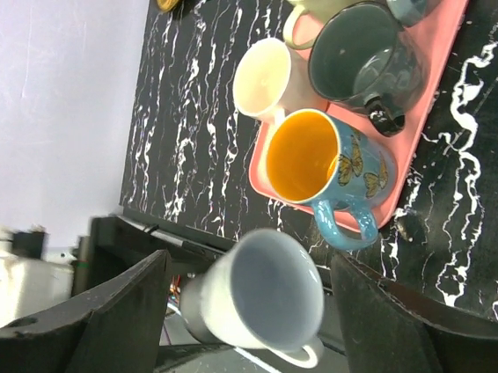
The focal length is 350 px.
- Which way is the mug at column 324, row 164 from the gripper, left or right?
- right
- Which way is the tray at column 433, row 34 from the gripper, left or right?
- right
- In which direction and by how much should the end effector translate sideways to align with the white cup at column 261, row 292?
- 7 mm right
